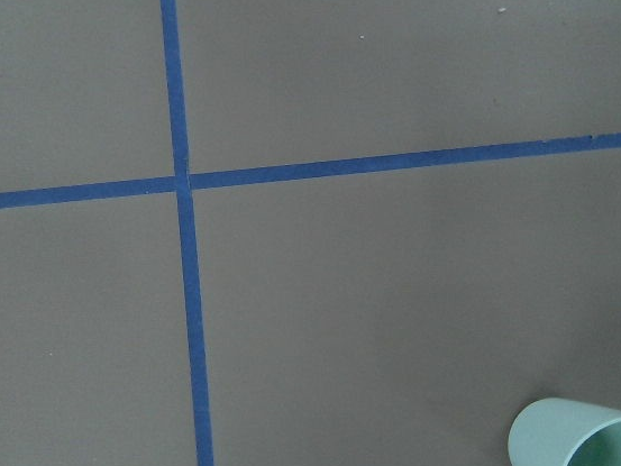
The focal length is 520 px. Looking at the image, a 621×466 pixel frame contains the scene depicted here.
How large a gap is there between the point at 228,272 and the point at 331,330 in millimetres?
74

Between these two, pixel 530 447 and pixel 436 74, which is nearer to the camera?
pixel 530 447

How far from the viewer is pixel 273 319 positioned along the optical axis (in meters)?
0.323

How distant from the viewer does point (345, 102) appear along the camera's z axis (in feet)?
1.108

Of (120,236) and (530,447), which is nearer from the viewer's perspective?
(530,447)

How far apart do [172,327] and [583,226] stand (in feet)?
0.881

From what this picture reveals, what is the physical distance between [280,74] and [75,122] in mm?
133

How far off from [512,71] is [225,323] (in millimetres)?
247

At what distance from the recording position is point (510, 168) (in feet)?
1.111

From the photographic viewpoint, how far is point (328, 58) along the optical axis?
1.115ft

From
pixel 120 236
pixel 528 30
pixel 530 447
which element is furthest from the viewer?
pixel 528 30

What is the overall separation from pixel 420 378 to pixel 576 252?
0.424 ft

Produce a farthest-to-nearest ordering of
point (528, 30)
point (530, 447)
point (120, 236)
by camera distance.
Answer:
1. point (528, 30)
2. point (120, 236)
3. point (530, 447)

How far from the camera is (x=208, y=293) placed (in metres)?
0.323

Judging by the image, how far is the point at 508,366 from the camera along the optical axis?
327mm

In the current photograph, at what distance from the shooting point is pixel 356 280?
1.075 ft

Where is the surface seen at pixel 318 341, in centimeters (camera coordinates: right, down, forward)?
(0.5, 6.8, 32.3)

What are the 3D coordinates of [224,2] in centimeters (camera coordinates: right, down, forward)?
(-5.6, -14.9, 34.0)

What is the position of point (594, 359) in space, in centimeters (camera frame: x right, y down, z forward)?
(17.9, 8.0, 33.0)

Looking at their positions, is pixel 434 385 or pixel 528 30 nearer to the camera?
pixel 434 385

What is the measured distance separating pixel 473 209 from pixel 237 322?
16.6 centimetres

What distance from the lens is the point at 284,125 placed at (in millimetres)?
335

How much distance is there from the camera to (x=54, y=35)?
0.334m
